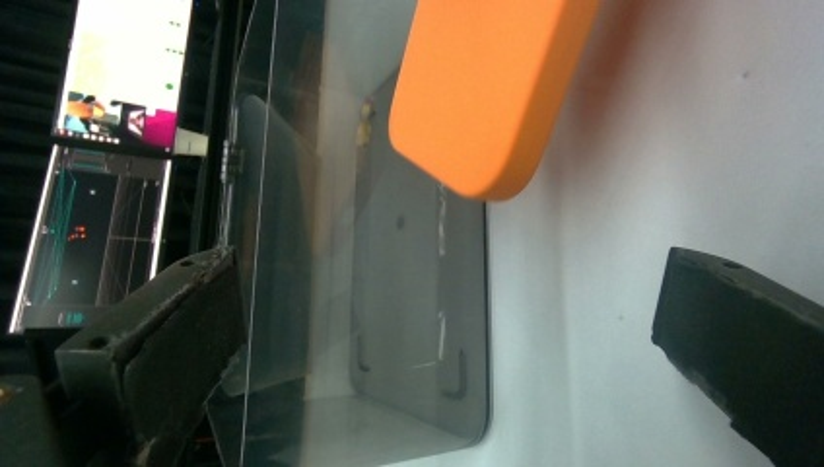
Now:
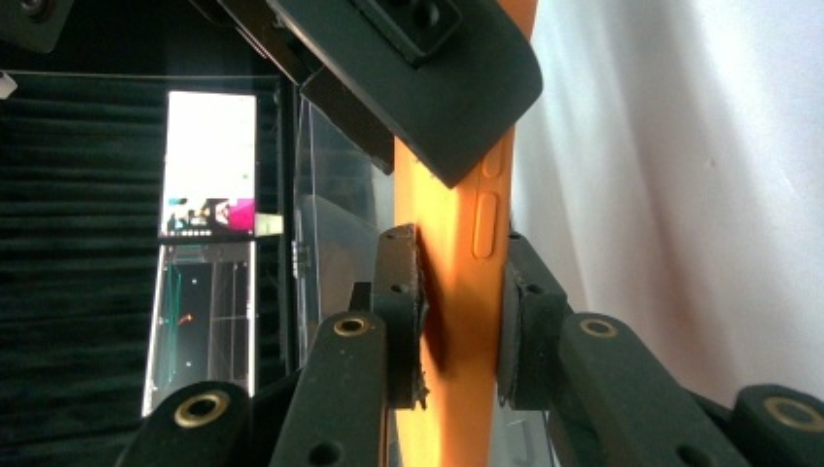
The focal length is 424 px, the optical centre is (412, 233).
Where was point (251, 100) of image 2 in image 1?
[187, 1]
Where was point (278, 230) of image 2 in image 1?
[201, 152]
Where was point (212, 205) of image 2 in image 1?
[125, 110]
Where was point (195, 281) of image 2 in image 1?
[93, 192]
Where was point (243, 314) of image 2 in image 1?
[148, 237]
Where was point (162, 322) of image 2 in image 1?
[46, 231]
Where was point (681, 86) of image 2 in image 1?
out of view
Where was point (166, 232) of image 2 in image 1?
[62, 130]
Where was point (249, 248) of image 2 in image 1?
[164, 166]
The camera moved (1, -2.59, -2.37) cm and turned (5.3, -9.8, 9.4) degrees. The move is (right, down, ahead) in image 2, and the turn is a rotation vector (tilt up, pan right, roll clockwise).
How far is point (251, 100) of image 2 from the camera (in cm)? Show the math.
In image 1: (187, 1)
Lens distortion: small
Without the rotation = (187, 1) rotated by (-5.3, 9.8, -9.4) degrees = (252, 94)
Shift in y = 94 - 100 = -6 px, too small to triangulate
Estimated depth ≈ 186.3 cm
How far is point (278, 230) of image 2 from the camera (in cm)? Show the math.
In image 1: (201, 152)
Lens distortion: small
Without the rotation = (201, 152) rotated by (-5.3, 9.8, -9.4) degrees = (280, 223)
Shift in y = 223 - 230 = -7 px, too small to triangulate
Estimated depth ≈ 140.8 cm
